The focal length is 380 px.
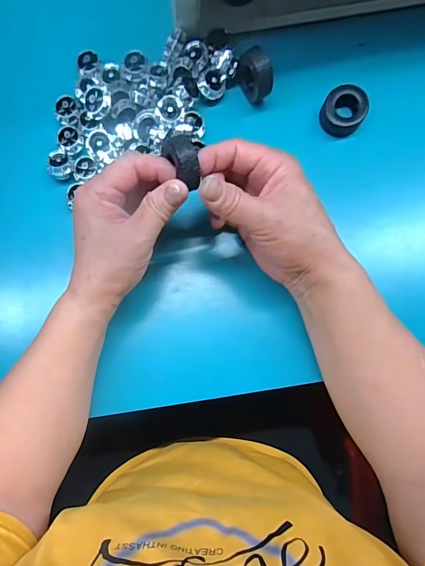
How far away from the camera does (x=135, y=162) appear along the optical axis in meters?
0.295

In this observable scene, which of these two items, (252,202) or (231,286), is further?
(231,286)

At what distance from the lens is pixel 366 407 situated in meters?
0.307

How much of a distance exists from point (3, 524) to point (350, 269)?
1.043 ft

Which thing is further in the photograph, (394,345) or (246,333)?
(246,333)

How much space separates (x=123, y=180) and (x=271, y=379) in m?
0.210

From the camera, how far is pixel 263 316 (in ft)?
1.181

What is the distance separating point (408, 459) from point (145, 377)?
0.220 meters

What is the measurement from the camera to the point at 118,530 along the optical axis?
0.216 metres

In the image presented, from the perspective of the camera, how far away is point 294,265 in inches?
12.14

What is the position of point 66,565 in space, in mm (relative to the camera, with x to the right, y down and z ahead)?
(-88, 173, 188)

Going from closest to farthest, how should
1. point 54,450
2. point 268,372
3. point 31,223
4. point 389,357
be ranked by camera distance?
point 54,450, point 389,357, point 268,372, point 31,223

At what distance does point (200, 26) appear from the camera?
1.371 feet

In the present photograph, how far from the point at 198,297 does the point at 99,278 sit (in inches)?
4.19

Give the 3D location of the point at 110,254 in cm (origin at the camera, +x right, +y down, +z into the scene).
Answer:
(-7.7, -1.8, 28.1)

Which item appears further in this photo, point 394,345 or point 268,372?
point 268,372

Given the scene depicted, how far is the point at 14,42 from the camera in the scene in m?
0.485

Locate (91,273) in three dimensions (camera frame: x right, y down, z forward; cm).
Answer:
(-9.3, -0.5, 28.5)

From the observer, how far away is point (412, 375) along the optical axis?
0.984 feet

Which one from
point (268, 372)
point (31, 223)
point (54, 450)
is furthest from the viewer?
point (31, 223)

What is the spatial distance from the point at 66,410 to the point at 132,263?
130mm

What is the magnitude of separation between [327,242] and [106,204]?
0.537ft

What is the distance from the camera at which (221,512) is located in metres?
0.246
